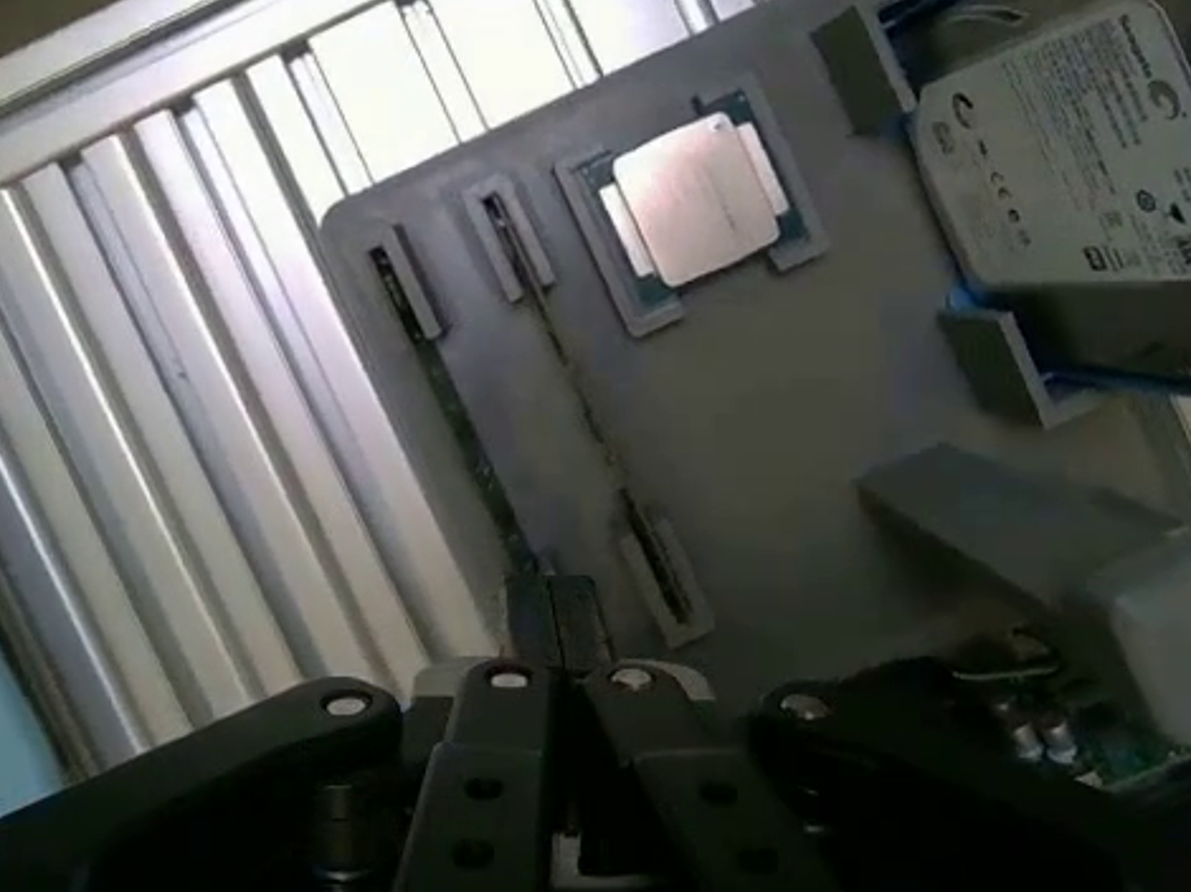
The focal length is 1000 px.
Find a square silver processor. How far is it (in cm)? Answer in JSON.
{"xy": [695, 201], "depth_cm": 29.1}
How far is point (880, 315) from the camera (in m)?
0.30
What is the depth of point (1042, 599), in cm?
19.4
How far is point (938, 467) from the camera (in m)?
0.28
